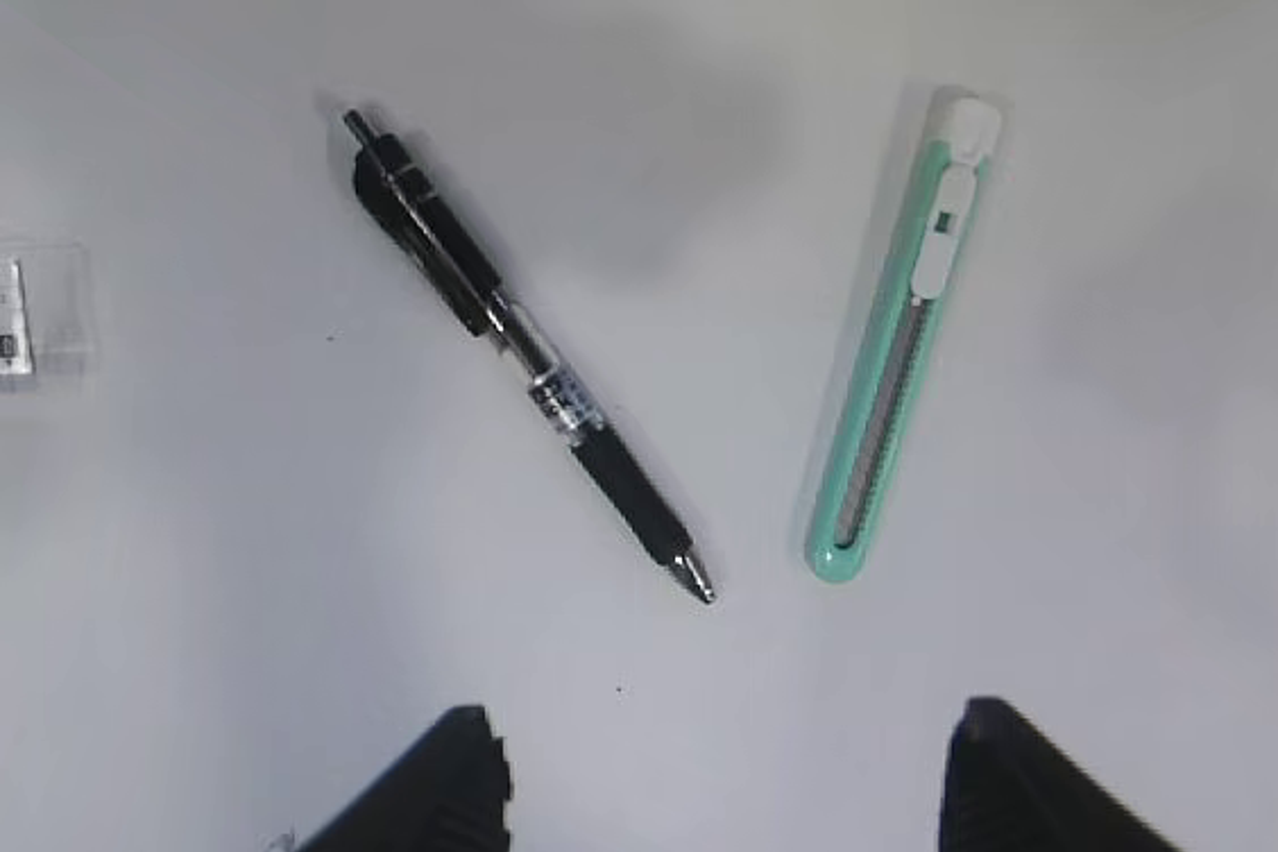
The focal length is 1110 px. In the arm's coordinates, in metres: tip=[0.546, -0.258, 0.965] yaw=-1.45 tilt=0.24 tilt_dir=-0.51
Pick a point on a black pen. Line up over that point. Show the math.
Black pen: pixel (395, 191)
Going straight down, the gripper lands at: (611, 454)
Offset right in the picture ≈ -0.049 m
Offset up in the picture ≈ 0.062 m
Picture right, in the arm's axes = (cos(yaw), sin(yaw)) = (cos(-1.45), sin(-1.45)) = (0.121, -0.993)
Picture up, in the arm's axes = (-sin(yaw), cos(yaw)) = (0.993, 0.121)
Move = offset right · picture right + offset up · picture up = -0.049 · (0.121, -0.993) + 0.062 · (0.993, 0.121) = (0.056, 0.056) m
New position = tip + move = (0.546, -0.258) + (0.056, 0.056) = (0.602, -0.202) m
Distance to move = √(0.056² + 0.056²) = 0.079 m
Lined up before moving (within 0.02 m)? 0.079 ≥ 0.02, so no
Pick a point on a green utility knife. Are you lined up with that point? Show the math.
Green utility knife: pixel (964, 125)
Going straight down, the gripper lands at: (611, 454)
Offset right in the picture ≈ 0.090 m
Offset up in the picture ≈ 0.080 m
Picture right, in the arm's axes = (cos(yaw), sin(yaw)) = (cos(-1.45), sin(-1.45)) = (0.121, -0.993)
Picture up, in the arm's axes = (-sin(yaw), cos(yaw)) = (0.993, 0.121)
Move = offset right · picture right + offset up · picture up = 0.090 · (0.121, -0.993) + 0.080 · (0.993, 0.121) = (0.090, -0.080) m
New position = tip + move = (0.546, -0.258) + (0.090, -0.080) = (0.636, -0.338) m
Distance to move = √(0.090² + (-0.080)²) = 0.120 m
Lined up (within 0.02 m)? 0.120 ≥ 0.02, so no
